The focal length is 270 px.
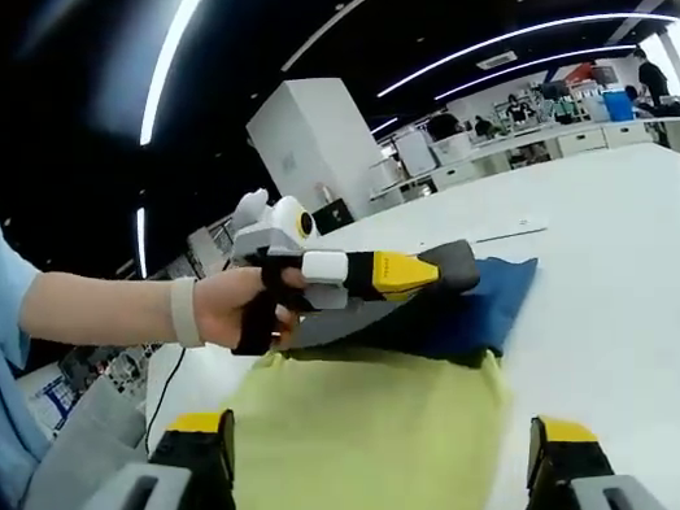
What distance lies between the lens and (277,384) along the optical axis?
30.0cm

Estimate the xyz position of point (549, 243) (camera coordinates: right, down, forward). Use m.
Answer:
(0.257, -0.023, 0.269)

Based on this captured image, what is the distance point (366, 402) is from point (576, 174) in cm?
65.7

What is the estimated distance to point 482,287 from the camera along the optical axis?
0.257 m

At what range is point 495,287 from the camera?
0.245m

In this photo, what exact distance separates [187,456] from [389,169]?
2.782 metres

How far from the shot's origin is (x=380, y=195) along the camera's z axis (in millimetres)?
2787

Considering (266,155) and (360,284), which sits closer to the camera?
(360,284)

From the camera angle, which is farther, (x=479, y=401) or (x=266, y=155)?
(x=266, y=155)

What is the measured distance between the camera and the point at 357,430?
17.7 centimetres

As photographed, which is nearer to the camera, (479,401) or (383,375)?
(479,401)

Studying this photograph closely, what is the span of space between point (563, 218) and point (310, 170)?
2957 mm

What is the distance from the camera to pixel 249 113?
3284 mm

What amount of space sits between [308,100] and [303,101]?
8.8 centimetres

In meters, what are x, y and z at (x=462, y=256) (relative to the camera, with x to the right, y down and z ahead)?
(0.098, 0.000, 0.205)

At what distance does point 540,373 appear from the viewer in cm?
13.2

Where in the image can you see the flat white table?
(649, 306)

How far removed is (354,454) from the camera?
0.155 meters
